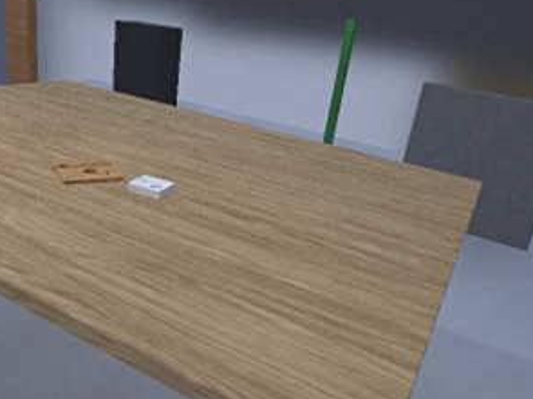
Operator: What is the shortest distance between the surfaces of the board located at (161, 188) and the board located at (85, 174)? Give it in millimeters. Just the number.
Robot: 37
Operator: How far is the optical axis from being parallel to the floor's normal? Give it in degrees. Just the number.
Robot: 69
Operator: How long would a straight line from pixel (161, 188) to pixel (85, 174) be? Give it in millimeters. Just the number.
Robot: 174
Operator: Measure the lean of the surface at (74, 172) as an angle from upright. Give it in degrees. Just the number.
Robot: 88
